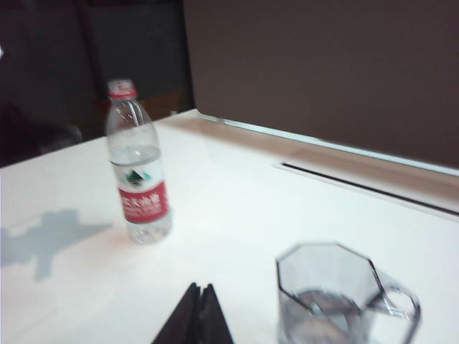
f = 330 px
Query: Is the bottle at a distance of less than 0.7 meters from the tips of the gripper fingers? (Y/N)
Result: Y
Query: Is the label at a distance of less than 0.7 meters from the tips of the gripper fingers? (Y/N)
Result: Y
